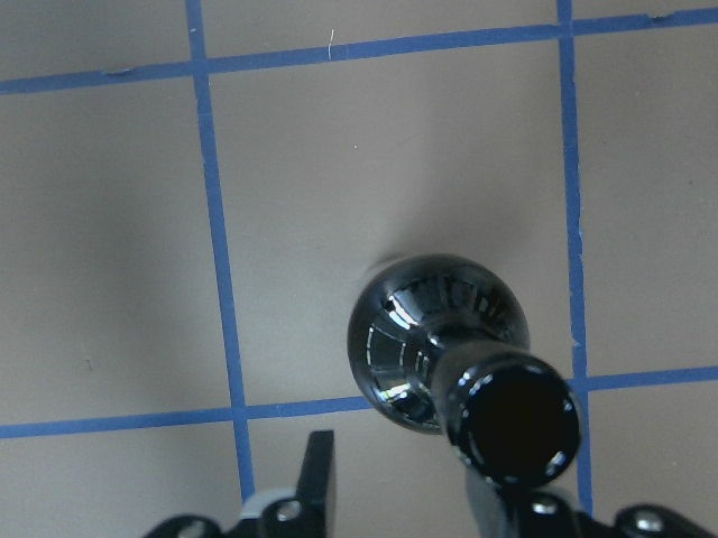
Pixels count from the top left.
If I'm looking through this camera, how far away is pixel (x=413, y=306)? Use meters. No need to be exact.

around 0.21 m

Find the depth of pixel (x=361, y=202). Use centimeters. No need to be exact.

around 35 cm

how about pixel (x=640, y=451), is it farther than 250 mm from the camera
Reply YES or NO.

YES

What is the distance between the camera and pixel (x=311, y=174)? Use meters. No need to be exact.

around 0.35 m

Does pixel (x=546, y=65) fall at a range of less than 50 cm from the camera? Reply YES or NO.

YES

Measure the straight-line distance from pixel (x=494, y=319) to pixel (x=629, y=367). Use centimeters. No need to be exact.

around 21 cm

